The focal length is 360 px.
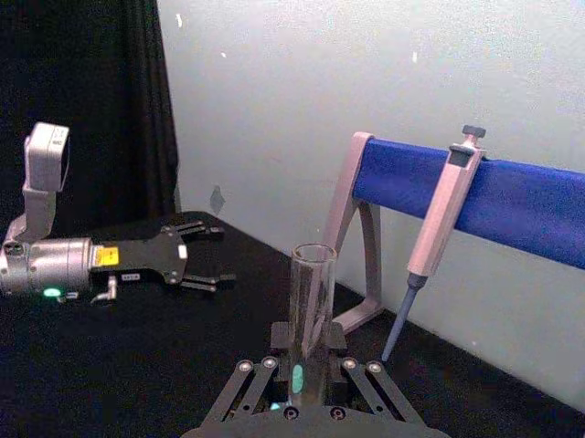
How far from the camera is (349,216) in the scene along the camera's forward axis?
42.1 centimetres

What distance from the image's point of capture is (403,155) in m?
0.371

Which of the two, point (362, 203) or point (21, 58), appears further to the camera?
point (21, 58)

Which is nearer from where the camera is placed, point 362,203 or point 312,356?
point 312,356

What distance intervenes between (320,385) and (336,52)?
50.8 cm

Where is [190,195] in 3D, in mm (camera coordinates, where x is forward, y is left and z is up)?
(992, 276, 65)

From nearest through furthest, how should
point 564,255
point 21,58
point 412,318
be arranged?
point 564,255
point 412,318
point 21,58

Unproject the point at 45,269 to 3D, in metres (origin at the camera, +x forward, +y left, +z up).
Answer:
(0.346, 0.238, -0.049)

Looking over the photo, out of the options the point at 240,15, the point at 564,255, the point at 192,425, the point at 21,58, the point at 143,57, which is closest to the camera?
the point at 564,255

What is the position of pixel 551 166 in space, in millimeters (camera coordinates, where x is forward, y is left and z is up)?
(371, -271, 55)

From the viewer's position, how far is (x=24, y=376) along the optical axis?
1.322 feet

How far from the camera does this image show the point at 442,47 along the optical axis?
0.424 metres

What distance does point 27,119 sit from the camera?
773 mm

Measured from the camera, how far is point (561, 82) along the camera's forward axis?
0.350 m

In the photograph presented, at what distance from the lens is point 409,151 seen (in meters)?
0.367

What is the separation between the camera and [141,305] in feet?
1.762

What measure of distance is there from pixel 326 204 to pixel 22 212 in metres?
0.698

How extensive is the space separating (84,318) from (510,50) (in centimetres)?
62.2

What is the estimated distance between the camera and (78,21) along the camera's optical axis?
79.6 centimetres

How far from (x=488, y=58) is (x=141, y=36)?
31.44 inches

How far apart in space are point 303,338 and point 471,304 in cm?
40.3

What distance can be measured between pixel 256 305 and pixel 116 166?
2.033 ft
